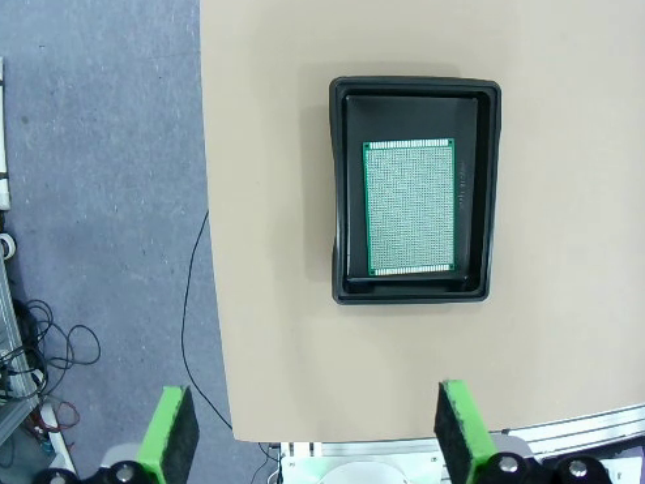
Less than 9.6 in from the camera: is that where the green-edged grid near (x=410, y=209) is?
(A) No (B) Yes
(A)
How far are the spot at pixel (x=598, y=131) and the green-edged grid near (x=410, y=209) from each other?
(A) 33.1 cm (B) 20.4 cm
(B)
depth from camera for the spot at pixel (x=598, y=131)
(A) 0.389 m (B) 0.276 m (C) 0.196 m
(A)
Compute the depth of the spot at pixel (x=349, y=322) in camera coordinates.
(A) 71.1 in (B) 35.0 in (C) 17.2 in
(C)
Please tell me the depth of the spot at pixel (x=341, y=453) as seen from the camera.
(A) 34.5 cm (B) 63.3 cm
(B)
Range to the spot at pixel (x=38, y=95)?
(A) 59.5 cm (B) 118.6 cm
(B)
